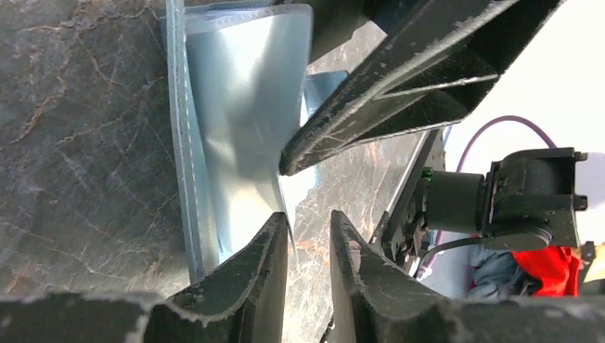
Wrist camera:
> whats closer to the camera the spot at pixel (315, 323) or the spot at pixel (226, 241)
Tell me briefly.
The spot at pixel (226, 241).
> Guess how far the spot at pixel (302, 88) is from the lens. Answer in cm. Tell me briefly.
12.9 cm from the camera.
> Depth check: is the spot at pixel (202, 59) in front of the spot at pixel (186, 5) from the camera's point of view?
Yes
> Checking: how far is the spot at pixel (361, 289) from my camera right now (cm)? Tell me briefly.
It's roughly 7.7 cm from the lens.
> What distance is the spot at pixel (510, 21) from the camera at (cm)? Tell me briefly.
It's 12.5 cm away.
